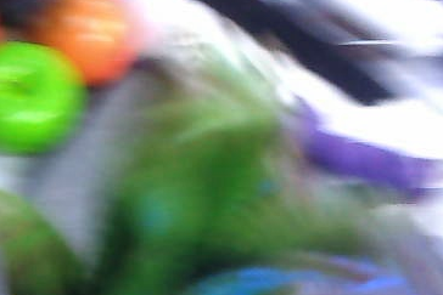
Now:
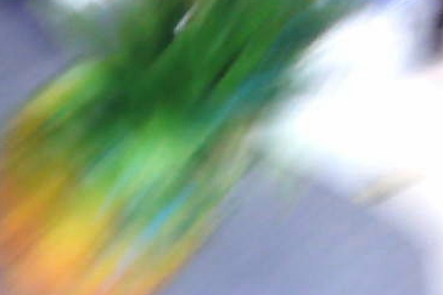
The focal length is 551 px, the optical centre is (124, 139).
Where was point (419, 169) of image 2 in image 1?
out of view
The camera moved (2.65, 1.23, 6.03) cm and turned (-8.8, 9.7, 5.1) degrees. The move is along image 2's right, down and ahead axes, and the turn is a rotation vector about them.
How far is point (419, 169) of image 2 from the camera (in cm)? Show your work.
In image 1: out of view, so can't triangulate
Depth ~ 40.3 cm
